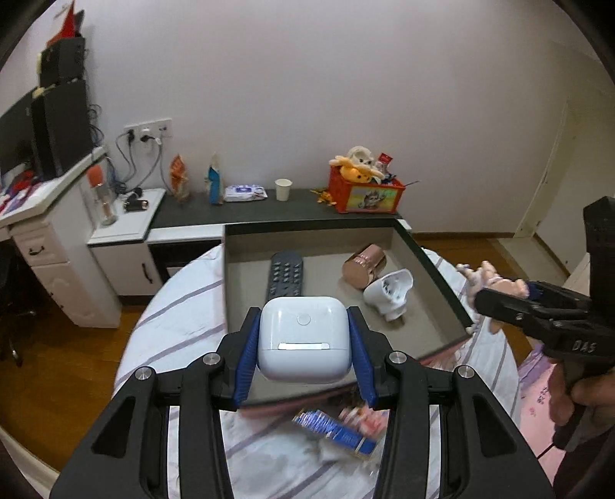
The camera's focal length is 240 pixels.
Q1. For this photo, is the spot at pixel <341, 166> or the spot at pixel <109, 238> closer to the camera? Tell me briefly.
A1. The spot at pixel <109, 238> is the nearer one.

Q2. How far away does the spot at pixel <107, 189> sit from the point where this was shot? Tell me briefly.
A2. Depth: 70.9cm.

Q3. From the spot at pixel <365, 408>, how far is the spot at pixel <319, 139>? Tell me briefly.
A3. Around 111.6cm.

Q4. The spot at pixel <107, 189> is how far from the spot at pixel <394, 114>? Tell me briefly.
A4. Estimated: 140.3cm.

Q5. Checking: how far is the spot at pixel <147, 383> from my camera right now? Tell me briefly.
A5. The camera is 5.8cm from the spot at pixel <147, 383>.

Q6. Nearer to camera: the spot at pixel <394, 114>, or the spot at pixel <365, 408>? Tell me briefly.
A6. The spot at pixel <365, 408>, I think.

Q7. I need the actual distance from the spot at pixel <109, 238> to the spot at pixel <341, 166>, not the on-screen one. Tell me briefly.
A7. approx 105.5cm

